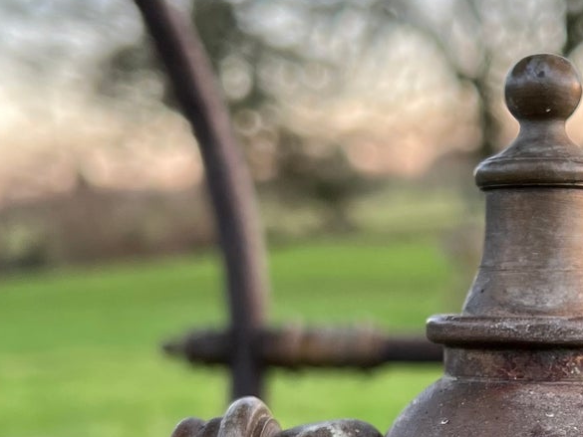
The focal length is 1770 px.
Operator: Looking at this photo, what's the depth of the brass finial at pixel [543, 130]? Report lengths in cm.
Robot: It's about 28.6 cm away.
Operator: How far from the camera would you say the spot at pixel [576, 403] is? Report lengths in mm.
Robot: Depth: 267 mm.
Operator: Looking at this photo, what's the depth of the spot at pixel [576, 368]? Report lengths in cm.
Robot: The camera is 27.1 cm from the spot at pixel [576, 368].
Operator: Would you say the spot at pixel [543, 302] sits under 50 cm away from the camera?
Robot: Yes.
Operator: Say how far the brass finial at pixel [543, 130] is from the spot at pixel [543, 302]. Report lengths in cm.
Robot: roughly 2.9 cm
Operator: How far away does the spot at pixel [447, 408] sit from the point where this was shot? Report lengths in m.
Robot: Somewhere near 0.270 m.
